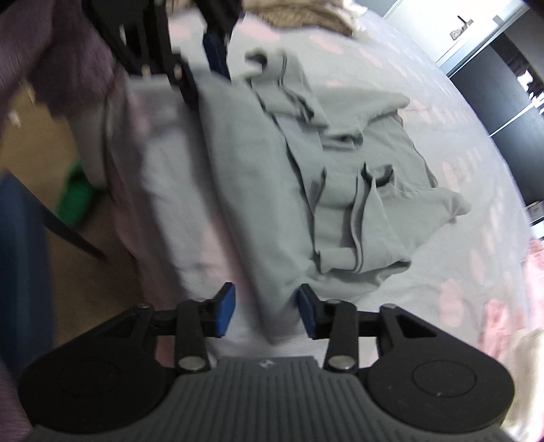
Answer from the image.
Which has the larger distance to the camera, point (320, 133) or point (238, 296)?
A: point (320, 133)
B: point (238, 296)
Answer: A
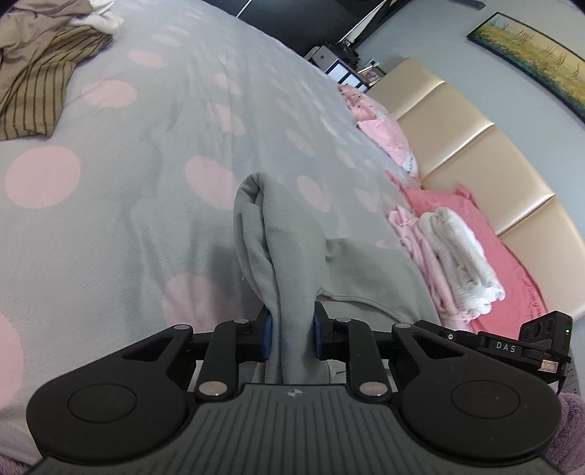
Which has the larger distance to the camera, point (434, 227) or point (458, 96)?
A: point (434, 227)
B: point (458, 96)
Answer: B
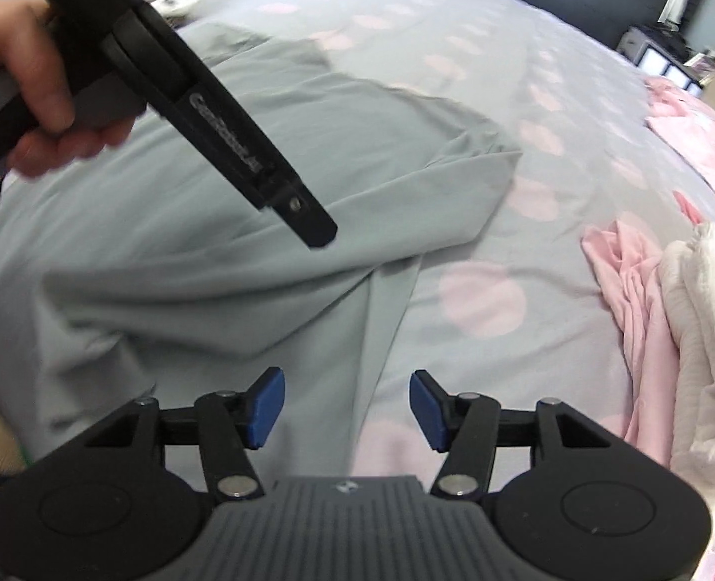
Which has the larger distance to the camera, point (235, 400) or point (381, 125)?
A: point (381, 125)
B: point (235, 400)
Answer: A
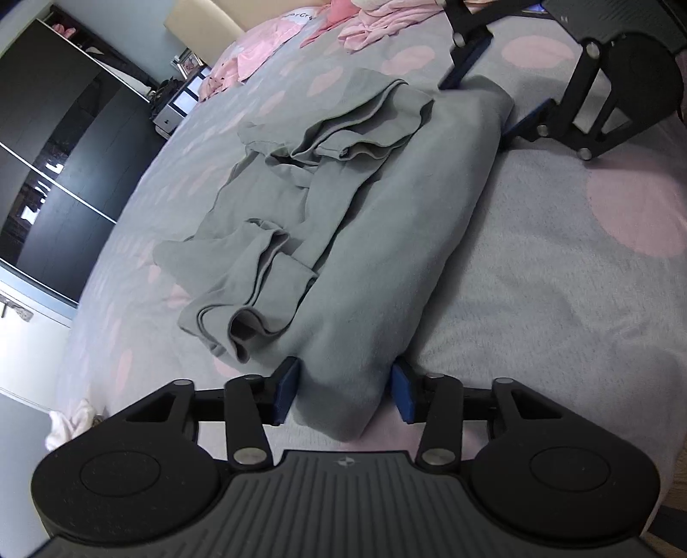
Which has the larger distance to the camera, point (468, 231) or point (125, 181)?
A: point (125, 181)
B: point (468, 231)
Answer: A
